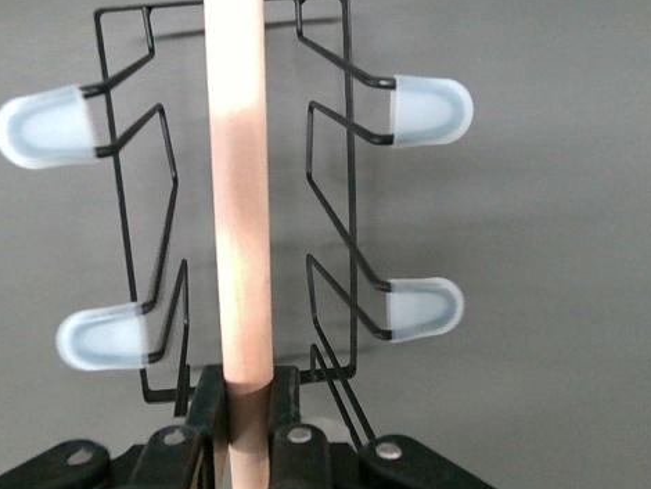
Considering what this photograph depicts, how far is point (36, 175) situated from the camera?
0.335m

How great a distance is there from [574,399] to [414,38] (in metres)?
0.282

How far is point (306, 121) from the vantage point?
1.117ft

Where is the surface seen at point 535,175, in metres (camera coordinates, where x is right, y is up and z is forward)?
(0.137, 0.046, 0.362)

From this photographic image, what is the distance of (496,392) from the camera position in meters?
0.403

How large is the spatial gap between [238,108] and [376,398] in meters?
0.317

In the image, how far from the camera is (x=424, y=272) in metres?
0.374

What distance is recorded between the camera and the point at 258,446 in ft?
0.484

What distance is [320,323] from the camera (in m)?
0.378

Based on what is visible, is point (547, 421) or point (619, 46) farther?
point (547, 421)

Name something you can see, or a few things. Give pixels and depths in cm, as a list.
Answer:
- rod (245, 158): 12.3 cm

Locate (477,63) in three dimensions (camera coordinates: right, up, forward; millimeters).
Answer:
(95, 114, 339)

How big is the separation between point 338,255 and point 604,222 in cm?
18.1

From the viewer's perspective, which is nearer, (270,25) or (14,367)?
(270,25)

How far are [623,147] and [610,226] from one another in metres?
0.053

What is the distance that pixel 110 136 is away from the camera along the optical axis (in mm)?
330

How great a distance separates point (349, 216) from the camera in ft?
1.175
